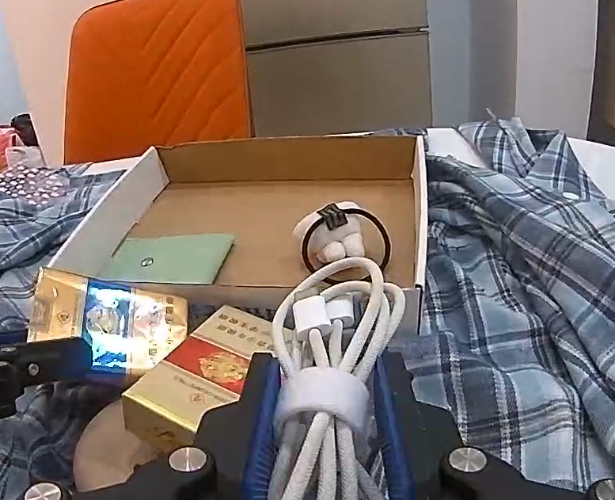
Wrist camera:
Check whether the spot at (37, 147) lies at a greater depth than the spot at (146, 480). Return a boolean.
True
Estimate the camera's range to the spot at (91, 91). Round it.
About 29 in from the camera.
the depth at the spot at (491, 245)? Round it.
Its depth is about 12 in.
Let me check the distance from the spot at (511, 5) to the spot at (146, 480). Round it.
The distance is about 51 in.
